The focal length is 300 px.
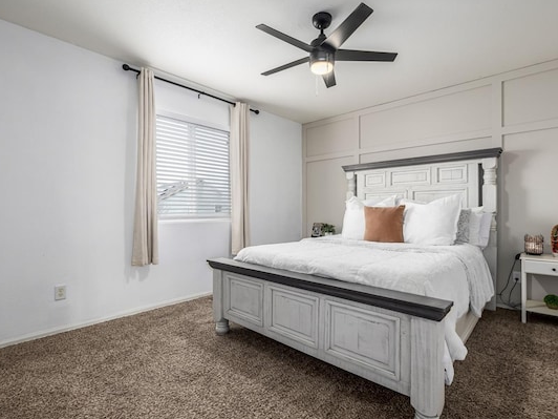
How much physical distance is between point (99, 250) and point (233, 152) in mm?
1899

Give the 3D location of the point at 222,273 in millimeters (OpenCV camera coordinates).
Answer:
(-460, 530, 2533)

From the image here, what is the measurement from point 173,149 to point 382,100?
107 inches

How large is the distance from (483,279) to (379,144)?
7.36ft

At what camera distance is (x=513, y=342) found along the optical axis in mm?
2273

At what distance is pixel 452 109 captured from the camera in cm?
353

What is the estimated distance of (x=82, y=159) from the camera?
2803 mm

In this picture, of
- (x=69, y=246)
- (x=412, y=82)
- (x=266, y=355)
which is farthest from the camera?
(x=412, y=82)

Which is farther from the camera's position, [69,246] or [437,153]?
[437,153]

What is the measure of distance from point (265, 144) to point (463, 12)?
280 cm

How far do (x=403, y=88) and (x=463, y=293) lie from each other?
2.58 meters

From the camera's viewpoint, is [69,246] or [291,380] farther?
[69,246]

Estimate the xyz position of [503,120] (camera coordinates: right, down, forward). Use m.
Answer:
(2.41, -0.95, 3.16)

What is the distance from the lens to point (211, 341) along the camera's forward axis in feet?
7.85

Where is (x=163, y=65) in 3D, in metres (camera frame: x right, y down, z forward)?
(-1.17, -1.46, 3.14)

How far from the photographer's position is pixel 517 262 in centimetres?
308

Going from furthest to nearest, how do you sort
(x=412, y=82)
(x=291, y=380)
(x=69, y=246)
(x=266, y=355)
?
(x=412, y=82)
(x=69, y=246)
(x=266, y=355)
(x=291, y=380)

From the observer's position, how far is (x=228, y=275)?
2490 millimetres

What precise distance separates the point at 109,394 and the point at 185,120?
2780 millimetres

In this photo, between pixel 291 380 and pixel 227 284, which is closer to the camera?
pixel 291 380

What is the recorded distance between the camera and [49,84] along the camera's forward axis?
2.63 metres

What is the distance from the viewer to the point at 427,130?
372 centimetres

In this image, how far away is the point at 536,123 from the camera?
297 centimetres
